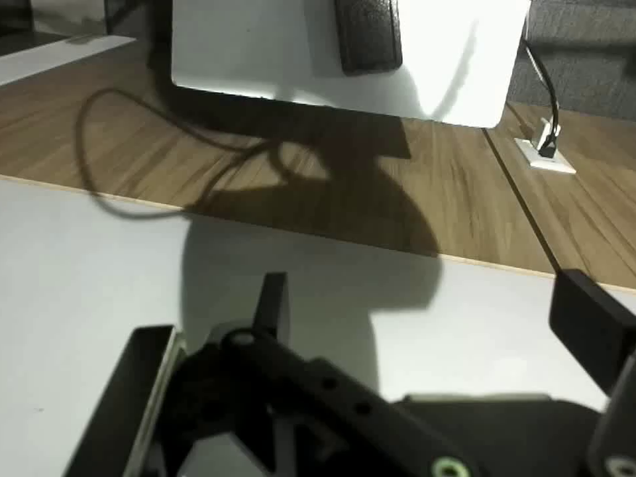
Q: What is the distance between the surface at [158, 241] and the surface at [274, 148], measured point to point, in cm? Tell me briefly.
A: Looks like 33.9 cm.
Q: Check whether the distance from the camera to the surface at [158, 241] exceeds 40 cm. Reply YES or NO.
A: YES
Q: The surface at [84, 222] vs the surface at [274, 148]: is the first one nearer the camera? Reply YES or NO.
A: YES
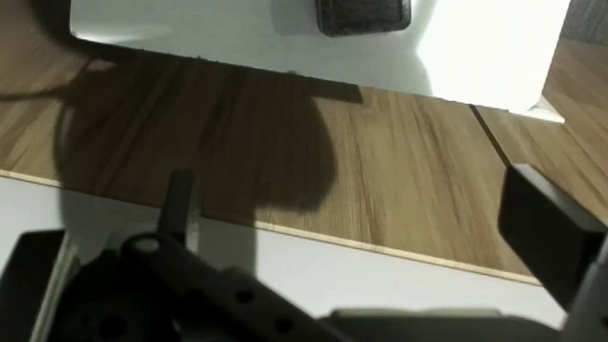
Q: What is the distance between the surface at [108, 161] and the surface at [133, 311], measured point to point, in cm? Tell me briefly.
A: Looks like 45.1 cm.
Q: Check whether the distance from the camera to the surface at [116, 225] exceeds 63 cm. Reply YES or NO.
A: NO
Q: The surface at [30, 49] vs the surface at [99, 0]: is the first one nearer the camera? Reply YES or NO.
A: NO
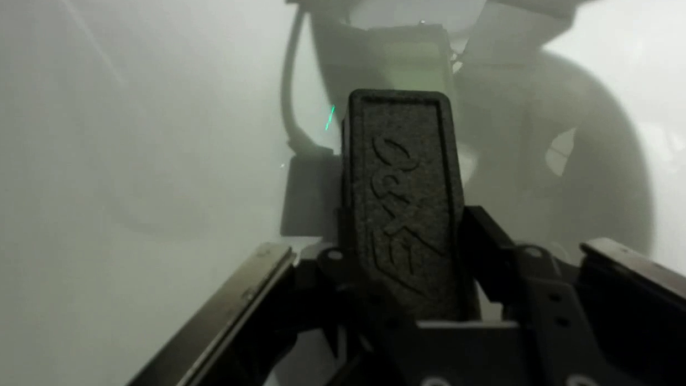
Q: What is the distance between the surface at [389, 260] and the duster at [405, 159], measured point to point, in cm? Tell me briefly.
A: Looks like 4.9 cm.
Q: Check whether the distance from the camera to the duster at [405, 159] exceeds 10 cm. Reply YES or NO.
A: YES
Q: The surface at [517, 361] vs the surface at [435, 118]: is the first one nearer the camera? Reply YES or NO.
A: YES
